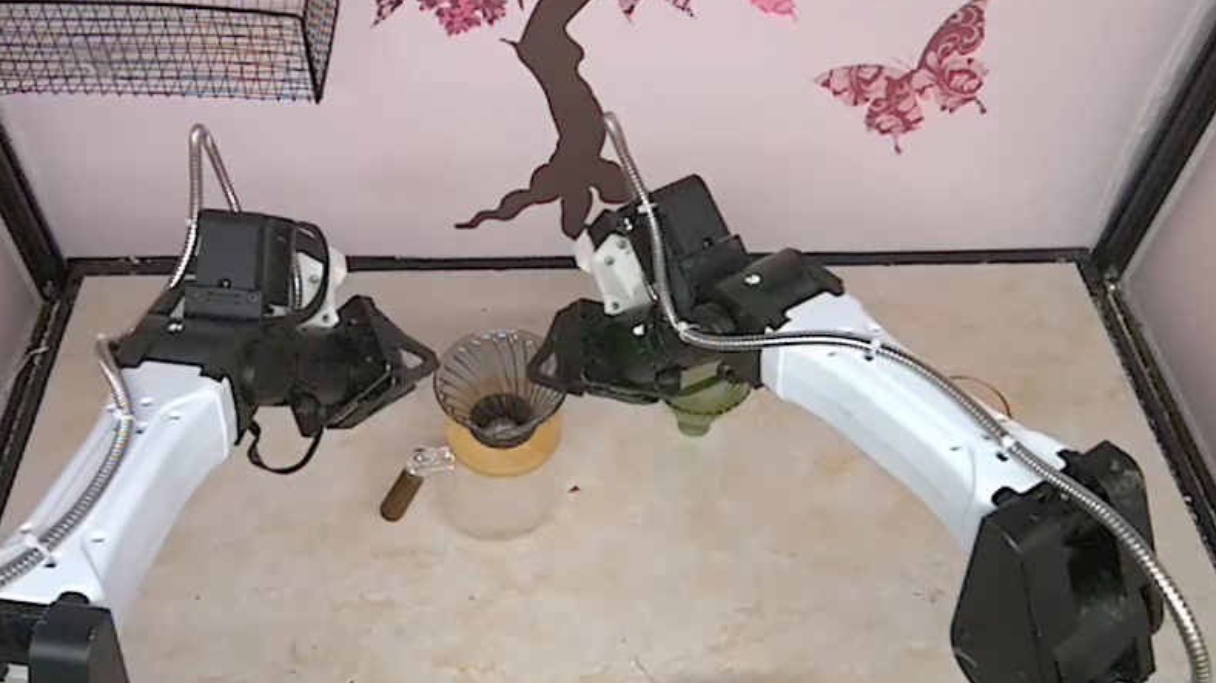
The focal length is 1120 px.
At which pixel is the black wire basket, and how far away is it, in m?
(185, 10), 0.812 m
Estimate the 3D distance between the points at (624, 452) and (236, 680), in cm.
40.6
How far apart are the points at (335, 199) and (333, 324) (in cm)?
44.5
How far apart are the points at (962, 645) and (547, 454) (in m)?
0.406
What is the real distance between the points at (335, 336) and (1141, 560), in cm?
51.2
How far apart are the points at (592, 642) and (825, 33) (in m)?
0.613
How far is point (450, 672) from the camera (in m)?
0.935
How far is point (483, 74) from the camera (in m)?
1.105
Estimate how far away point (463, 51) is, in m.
1.090
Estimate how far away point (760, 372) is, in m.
0.694
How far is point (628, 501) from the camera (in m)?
1.040
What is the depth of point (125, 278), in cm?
123.8
